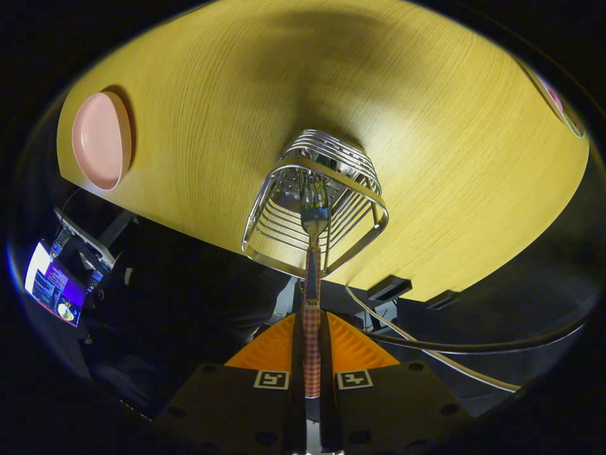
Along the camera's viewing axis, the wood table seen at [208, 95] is 6.1 in out.
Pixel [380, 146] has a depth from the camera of 6.6 in.
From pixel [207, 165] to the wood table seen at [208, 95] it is 4.1 in.
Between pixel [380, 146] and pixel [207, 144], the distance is 7.4 in.
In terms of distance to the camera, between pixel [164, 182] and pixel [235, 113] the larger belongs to pixel [164, 182].
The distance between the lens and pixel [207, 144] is 8.1 in.
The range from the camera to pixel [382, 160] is 7.0 in.
